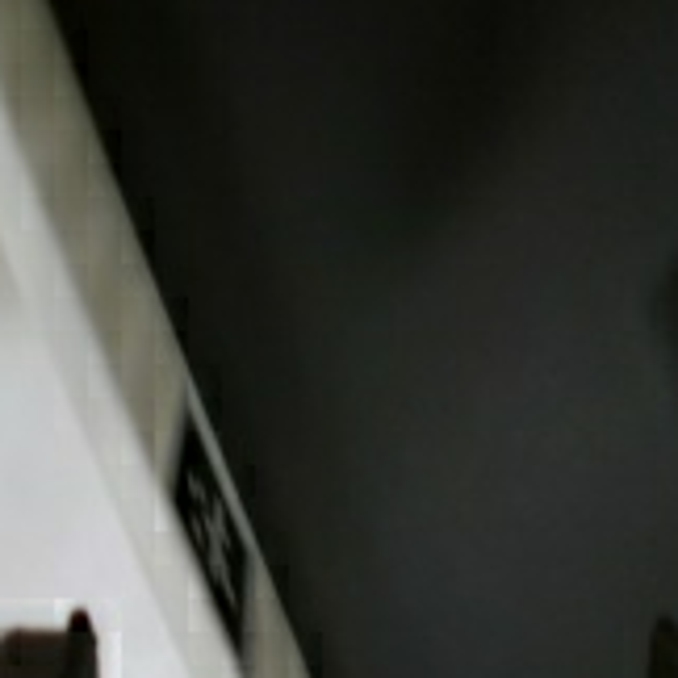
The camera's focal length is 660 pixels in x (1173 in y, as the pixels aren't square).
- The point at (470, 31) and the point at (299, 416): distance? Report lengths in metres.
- 0.052 metres
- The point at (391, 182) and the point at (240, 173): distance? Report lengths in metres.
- 0.028 metres
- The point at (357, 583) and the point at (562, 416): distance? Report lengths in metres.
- 0.047 metres
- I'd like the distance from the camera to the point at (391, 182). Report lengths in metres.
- 0.124 metres
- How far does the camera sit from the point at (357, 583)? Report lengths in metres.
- 0.138 metres
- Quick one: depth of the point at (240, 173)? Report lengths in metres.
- 0.121 metres
